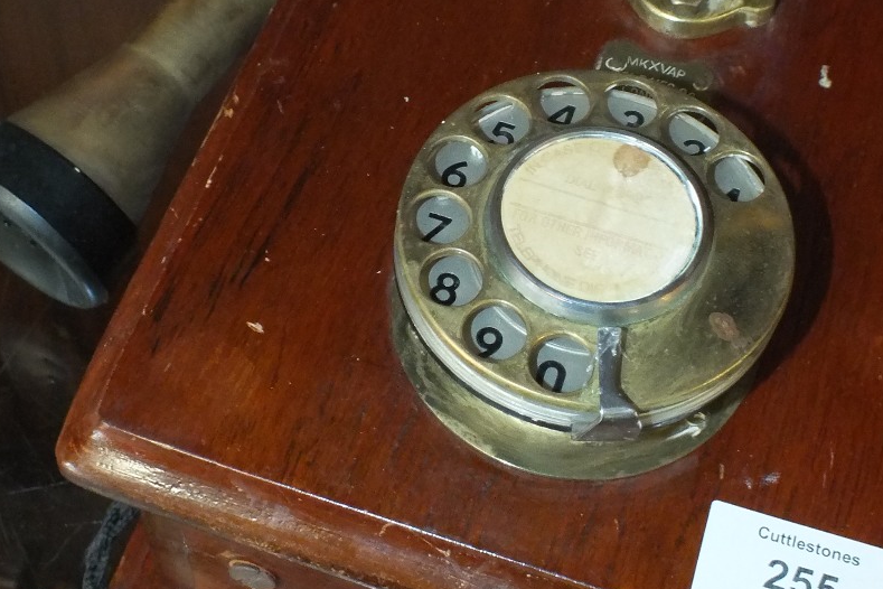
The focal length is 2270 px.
The camera's distance to the brass ring on dial at pixel <592, 255> comes out to 0.429 m.
Judging by eye, the dial center label at pixel <601, 216> is 0.434 m from the camera.
Comparing pixel <870, 27> and the white auction label at pixel <795, 575>, the smaller distance from the camera belongs to the white auction label at pixel <795, 575>.
The distance of the brass ring on dial at pixel <592, 255> from the white auction label at pixel <795, 575> is about 0.072 m.
The image puts pixel <475, 430> at a depth of 0.437 m.
